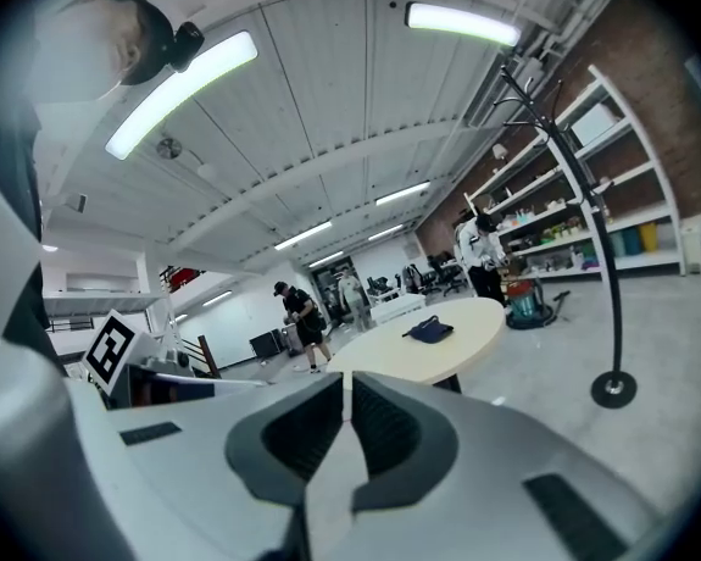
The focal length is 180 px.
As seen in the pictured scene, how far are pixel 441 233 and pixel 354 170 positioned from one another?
139.00 inches

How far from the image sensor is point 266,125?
4.526 feet

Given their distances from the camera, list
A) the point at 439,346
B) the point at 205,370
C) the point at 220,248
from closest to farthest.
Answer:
the point at 439,346
the point at 220,248
the point at 205,370

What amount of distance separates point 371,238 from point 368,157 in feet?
8.818

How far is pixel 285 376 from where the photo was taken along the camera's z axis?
3.483 m

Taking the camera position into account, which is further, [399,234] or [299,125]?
[399,234]

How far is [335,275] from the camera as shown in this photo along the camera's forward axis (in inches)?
209.72

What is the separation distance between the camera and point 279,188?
219.8 centimetres

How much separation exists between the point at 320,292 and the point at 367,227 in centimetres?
233.4

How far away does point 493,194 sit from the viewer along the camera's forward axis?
2986 millimetres

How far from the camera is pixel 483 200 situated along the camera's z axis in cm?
318.4

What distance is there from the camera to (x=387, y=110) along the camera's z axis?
171.8 centimetres

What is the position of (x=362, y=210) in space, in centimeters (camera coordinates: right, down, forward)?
(29.7, -167.8, 424.4)

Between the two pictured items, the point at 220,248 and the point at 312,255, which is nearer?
the point at 220,248

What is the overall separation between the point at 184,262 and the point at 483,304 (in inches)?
155.32

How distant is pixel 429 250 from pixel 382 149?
4.072 meters

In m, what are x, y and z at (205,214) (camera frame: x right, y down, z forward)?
(-2.046, -0.944, 2.110)

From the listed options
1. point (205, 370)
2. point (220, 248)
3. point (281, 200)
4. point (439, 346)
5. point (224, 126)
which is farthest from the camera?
point (205, 370)

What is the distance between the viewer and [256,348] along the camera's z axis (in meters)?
4.684

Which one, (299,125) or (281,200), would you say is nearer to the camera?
(299,125)

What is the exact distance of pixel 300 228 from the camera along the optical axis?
4.026 meters

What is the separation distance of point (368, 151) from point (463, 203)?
3.195 meters

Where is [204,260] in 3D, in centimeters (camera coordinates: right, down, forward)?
(-283.4, -39.2, 299.3)
